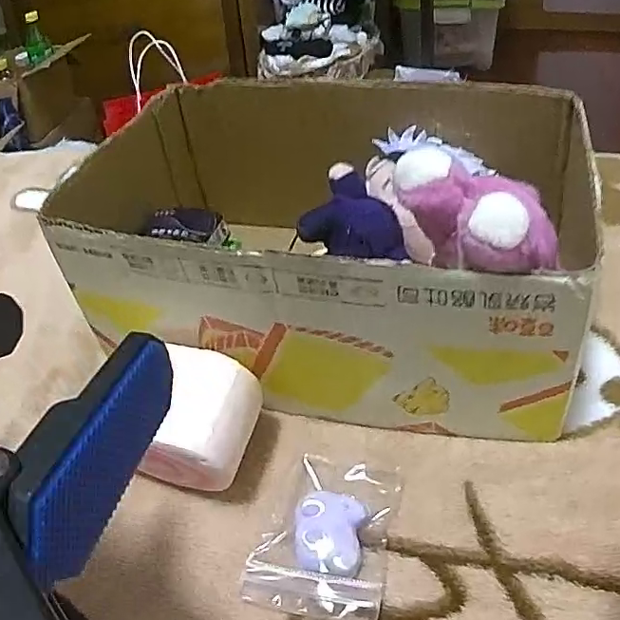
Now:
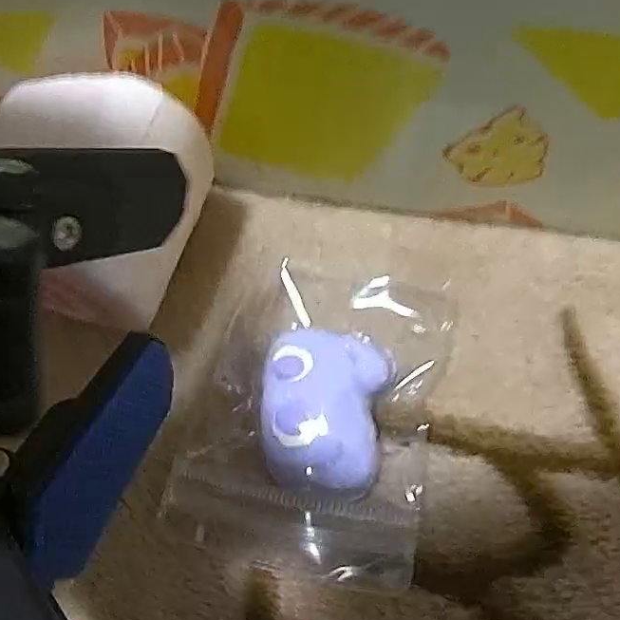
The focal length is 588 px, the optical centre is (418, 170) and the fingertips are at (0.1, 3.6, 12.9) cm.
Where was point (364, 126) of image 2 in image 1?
[350, 384]
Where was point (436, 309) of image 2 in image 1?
[392, 480]
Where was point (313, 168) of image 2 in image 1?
[321, 402]
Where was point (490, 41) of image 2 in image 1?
[414, 351]
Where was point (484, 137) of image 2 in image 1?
[415, 391]
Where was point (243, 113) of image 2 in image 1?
[281, 373]
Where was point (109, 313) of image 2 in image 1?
[205, 481]
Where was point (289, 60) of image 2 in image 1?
[309, 353]
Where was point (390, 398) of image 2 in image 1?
[366, 527]
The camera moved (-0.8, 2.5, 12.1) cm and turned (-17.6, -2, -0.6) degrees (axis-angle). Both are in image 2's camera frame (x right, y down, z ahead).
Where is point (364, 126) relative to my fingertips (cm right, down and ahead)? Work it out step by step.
In image 1: (350, 384)
Lens distortion: too large to triangulate
Depth ~ 13.9 cm
Right of the camera = (x - centre x) * depth / focal length = (364 - 418) * 13.9 / 588 = -1.3 cm
Down from the camera = (y - centre y) * depth / focal length = (126 - 170) * 13.9 / 588 = -1.0 cm
Offset = (right, down, depth) - fingertips = (-1.3, -1.0, 13.9) - (0.1, 3.6, 12.9) = (-1.4, -4.6, 1.0) cm
Between the fingers? no
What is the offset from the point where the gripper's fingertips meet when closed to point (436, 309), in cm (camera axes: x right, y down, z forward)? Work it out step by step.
In image 1: (392, 480)
Lens distortion: too large to triangulate
Depth ~ 14.7 cm
Right of the camera = (x - centre x) * depth / focal length = (436 - 418) * 14.7 / 588 = 0.4 cm
Down from the camera = (y - centre y) * depth / focal length = (309 - 170) * 14.7 / 588 = 3.5 cm
Offset = (right, down, depth) - fingertips = (0.4, 3.5, 14.7) - (0.1, 3.6, 12.9) = (0.3, -0.1, 1.8) cm
Between the fingers? no
